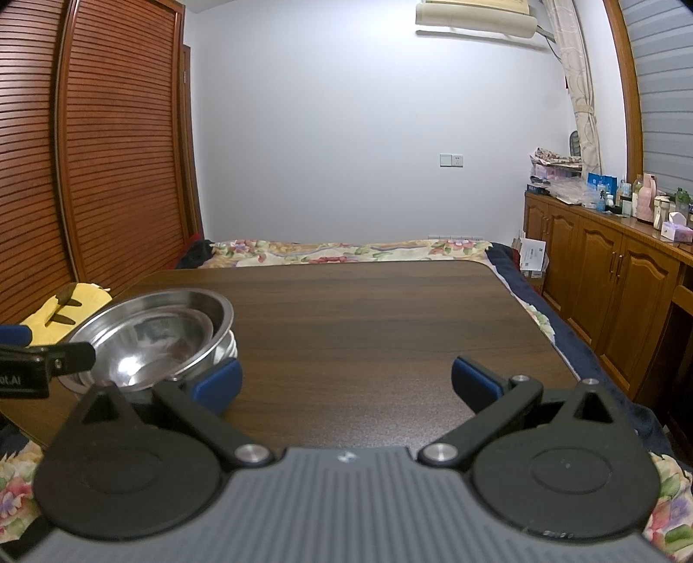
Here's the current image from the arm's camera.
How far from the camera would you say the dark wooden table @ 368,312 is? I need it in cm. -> That's 39.9 cm.
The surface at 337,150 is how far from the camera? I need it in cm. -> Depth: 212.9 cm.
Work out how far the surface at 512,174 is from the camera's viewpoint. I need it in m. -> I'd say 2.032 m.
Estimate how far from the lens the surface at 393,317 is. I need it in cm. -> Estimated at 38.3 cm.
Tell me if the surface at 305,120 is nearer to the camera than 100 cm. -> No.
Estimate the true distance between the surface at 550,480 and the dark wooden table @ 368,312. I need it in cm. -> About 35.7 cm apart.
